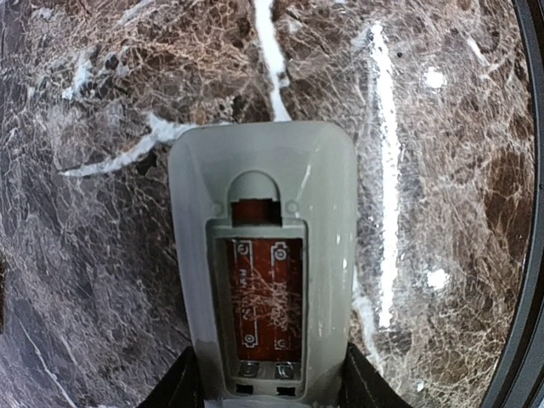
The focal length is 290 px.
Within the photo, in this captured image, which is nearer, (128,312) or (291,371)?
(291,371)

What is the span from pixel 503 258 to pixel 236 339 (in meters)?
0.101

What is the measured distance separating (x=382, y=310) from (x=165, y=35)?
11.9 cm

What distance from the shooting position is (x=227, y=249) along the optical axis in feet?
0.260

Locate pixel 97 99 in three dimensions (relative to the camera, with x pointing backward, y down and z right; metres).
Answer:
(-0.088, -0.038, -0.060)

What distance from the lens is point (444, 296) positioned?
88 mm

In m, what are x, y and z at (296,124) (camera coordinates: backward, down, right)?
(-0.068, -0.019, 0.008)

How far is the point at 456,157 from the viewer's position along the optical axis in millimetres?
80

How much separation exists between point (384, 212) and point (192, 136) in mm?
60

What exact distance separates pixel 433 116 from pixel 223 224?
0.071 m

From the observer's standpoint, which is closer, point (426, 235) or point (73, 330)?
point (426, 235)

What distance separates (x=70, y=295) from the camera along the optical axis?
10.3 centimetres

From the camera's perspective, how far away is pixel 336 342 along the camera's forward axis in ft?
0.250

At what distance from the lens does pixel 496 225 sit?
3.21 inches

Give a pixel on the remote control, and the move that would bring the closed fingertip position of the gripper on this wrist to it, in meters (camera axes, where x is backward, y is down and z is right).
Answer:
[263,255], offset (0.014, -0.040, -0.003)

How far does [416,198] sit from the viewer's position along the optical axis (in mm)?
83

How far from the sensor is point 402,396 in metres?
0.096
